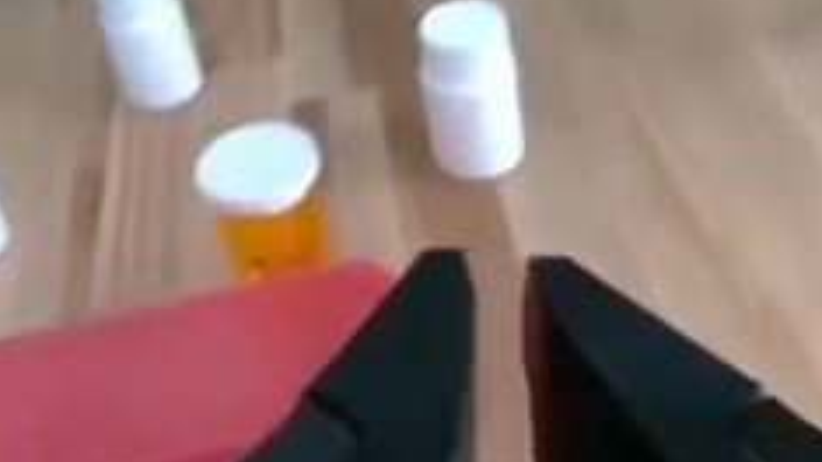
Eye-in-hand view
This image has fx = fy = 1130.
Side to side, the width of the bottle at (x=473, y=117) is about 3.8 cm.
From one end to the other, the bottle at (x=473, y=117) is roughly 7.6 cm.
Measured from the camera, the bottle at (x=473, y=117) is 47.2 cm away.
